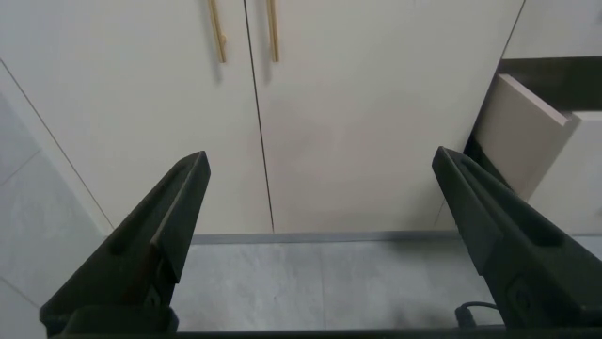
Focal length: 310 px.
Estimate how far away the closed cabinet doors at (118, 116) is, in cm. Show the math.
Actual size ~ 39.0 cm
Opposite edges: (39, 116), (258, 116)
Size in the image = 258 - 39 = 219 px
Depth = focal length * actual size / size in the image = 310 * 39.0 / 219 = 55.2 cm
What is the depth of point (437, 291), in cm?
75.5
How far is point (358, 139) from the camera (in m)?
0.586
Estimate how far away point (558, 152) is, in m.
0.420
